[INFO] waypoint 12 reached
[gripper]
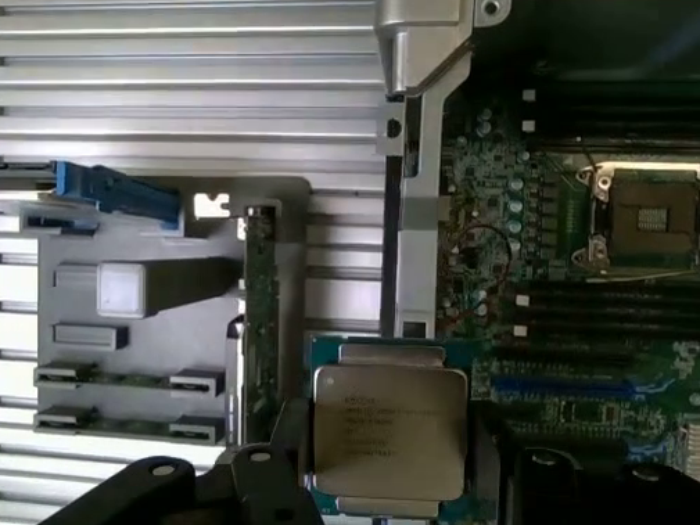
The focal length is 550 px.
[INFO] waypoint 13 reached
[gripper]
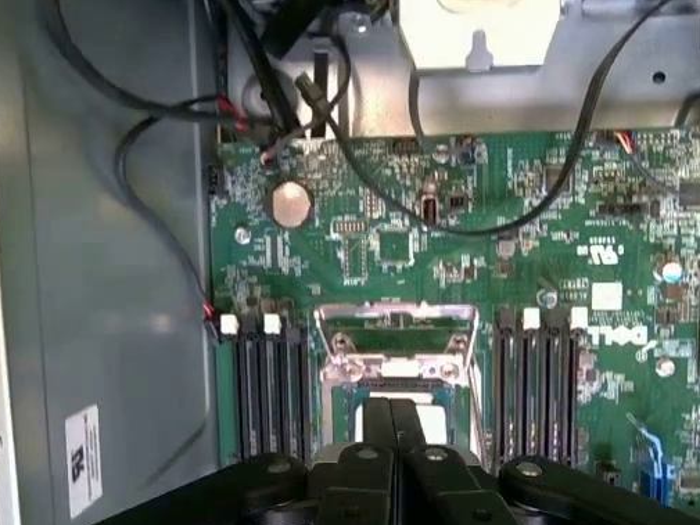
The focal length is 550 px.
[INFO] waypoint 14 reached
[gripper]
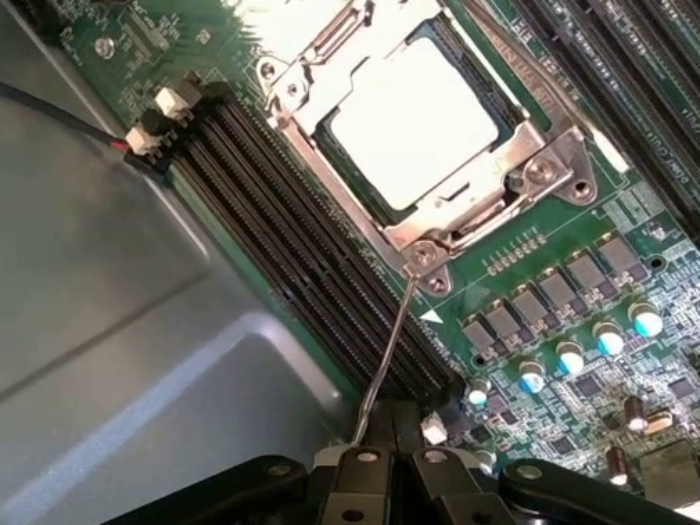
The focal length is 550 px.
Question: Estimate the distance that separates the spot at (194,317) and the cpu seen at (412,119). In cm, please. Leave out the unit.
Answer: 10.1

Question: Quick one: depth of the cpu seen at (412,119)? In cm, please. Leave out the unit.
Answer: 17.0

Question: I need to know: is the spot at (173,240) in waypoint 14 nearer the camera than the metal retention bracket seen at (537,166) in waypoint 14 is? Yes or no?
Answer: No.

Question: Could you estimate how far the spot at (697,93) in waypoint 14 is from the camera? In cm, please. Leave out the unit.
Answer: 14.4

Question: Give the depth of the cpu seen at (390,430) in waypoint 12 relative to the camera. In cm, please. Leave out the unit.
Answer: 13.7

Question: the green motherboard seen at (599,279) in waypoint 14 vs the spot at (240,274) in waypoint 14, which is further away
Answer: spot at (240,274) in waypoint 14

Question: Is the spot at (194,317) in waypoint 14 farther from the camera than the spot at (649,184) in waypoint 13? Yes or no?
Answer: No.

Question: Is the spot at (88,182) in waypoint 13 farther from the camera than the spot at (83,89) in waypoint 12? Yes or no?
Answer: No.

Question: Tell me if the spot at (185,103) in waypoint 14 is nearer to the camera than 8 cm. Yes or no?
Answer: No.

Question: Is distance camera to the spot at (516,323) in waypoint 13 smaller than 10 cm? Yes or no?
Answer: No.

